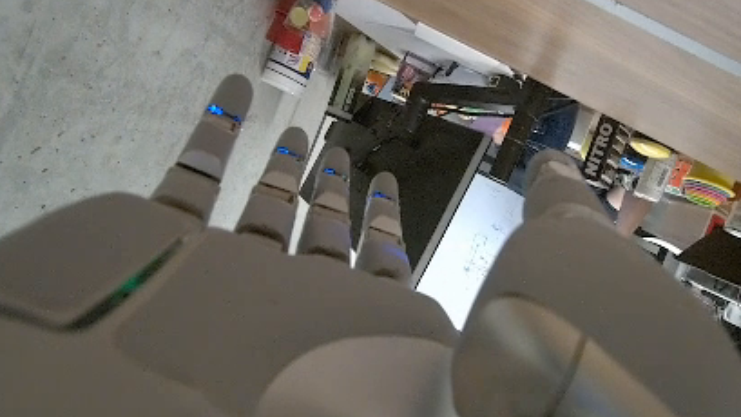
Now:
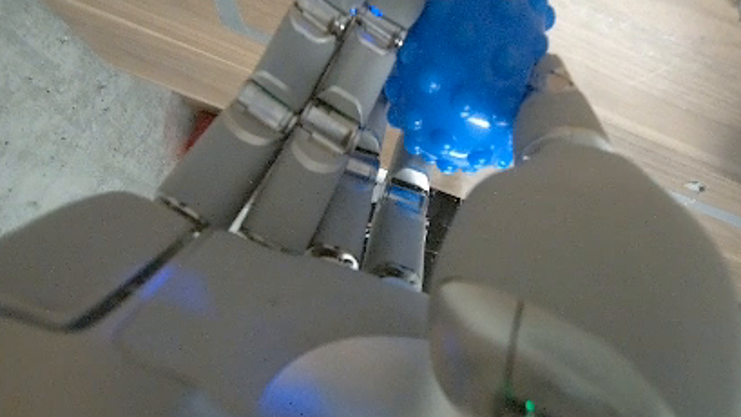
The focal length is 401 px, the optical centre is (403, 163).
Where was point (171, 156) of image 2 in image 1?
[262, 18]
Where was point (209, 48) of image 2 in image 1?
out of view
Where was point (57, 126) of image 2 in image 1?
out of view
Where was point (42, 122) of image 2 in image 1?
out of view
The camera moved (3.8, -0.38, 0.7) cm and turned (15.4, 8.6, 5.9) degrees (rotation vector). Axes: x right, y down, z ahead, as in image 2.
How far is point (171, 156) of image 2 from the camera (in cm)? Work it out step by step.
Same point in image 1: (262, 18)
Lens distortion: small, but non-square pixels can throw off triangulation
Estimated depth ≈ 84.9 cm
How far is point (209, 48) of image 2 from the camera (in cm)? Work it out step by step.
Same point in image 1: out of view, so can't triangulate
Estimated depth ≈ 39.0 cm
